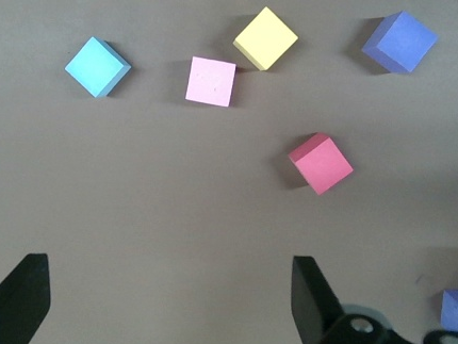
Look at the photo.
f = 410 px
### Which side edge of the image does the red-pink block @ 319,159 manage to be nearer to than the pink block @ 210,81, right or left?
Right

### In the camera's view, which way would the pink block @ 210,81 need to slide to line up with the red-pink block @ 319,159: left or right?
Right

### If the gripper needs to retreat from the yellow block @ 267,38, does it go right or left from the camera's viewpoint?
Left

